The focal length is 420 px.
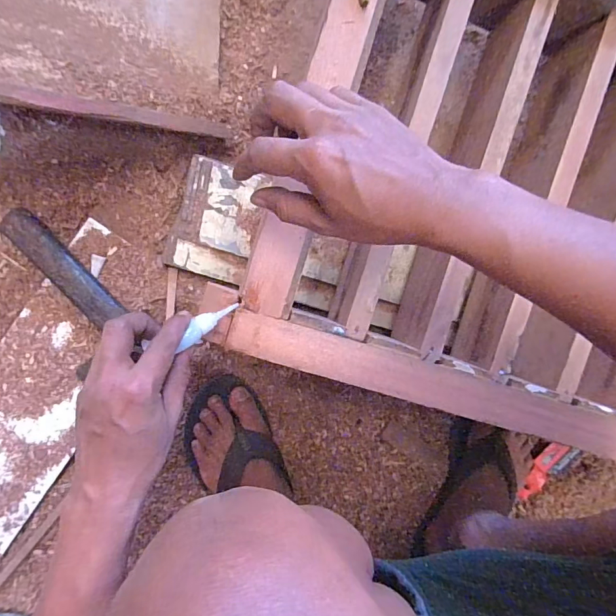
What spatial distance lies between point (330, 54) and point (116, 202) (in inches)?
12.27

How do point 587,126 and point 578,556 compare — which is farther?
point 587,126

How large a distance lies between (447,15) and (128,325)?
410 millimetres

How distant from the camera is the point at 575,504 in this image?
63.9 centimetres

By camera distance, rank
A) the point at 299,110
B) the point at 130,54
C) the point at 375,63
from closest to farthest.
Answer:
the point at 299,110, the point at 130,54, the point at 375,63

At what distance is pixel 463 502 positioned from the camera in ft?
1.846

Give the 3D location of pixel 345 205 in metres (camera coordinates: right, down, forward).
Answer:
(0.022, -0.061, 0.253)

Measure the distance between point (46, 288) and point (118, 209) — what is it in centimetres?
13.0

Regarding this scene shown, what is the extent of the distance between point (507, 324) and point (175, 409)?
1.122 ft

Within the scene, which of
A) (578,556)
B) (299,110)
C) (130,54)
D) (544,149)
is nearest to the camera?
(299,110)

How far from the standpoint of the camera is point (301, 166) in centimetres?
24.5

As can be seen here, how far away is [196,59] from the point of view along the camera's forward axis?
0.479 metres

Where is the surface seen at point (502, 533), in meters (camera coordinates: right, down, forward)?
(0.210, 0.244, 0.466)

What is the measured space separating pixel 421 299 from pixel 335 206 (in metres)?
0.244

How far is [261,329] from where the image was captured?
1.243 ft

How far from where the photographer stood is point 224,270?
49.6 centimetres

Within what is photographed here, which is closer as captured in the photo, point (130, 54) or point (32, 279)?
point (130, 54)

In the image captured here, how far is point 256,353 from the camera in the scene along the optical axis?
38.1cm

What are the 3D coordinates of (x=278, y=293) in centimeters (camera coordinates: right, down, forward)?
(-2.7, -1.3, 38.0)

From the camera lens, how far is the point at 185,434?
53.1 centimetres

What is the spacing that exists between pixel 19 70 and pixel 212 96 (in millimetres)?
199

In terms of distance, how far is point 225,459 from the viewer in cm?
50.7

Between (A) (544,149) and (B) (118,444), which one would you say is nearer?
(B) (118,444)
